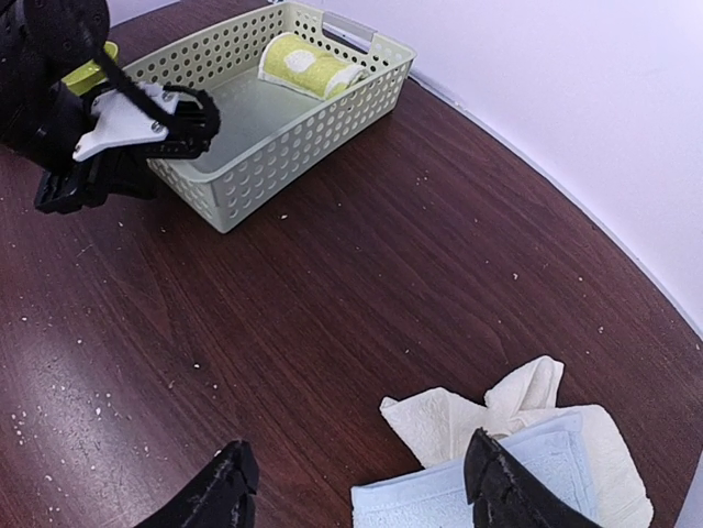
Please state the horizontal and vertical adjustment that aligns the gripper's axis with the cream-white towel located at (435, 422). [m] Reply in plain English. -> The alignment correction needed for the cream-white towel located at (435, 422) in the end effector's frame is 0.055 m right and 0.119 m down.
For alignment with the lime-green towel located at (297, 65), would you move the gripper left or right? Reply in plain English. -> The lateral correction needed for the lime-green towel located at (297, 65) is to the left.
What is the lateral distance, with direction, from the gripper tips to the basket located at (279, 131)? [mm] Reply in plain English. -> I need to move sideways to line up with the basket located at (279, 131), and the move is 64 mm left.
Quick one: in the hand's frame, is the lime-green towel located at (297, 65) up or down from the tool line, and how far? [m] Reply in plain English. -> In the gripper's own frame, the vertical correction needed to align with the lime-green towel located at (297, 65) is 0.139 m up.
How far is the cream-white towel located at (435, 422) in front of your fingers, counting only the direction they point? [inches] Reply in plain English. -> Moving straight along its axis, the tool tip reaches the level of the cream-white towel located at (435, 422) after 4.7 in.
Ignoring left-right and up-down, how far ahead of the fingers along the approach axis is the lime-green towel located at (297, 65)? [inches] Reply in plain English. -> Depth-wise, along the approach, the lime-green towel located at (297, 65) lies in front of the fingers by 15.0 in.
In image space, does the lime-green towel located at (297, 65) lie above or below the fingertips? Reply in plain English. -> The lime-green towel located at (297, 65) appears above the fingertips in the 2D image.
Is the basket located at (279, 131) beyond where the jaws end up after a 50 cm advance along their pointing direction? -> no
